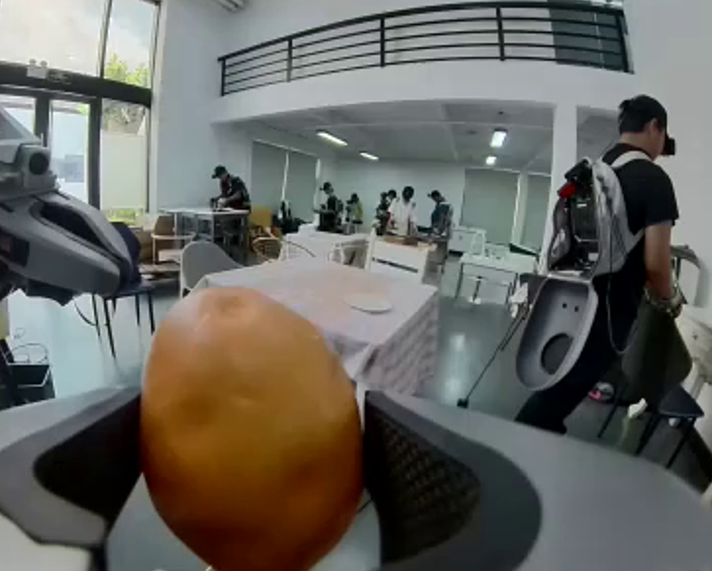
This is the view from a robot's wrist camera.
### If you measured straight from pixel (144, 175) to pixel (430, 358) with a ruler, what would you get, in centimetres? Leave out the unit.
489.9

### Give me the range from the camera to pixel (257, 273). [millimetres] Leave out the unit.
1153

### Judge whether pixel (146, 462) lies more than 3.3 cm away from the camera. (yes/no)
Yes

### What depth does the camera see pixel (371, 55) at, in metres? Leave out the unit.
3.456

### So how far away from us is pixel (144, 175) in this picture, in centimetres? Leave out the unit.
376.0

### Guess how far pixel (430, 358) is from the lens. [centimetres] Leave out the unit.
136.4

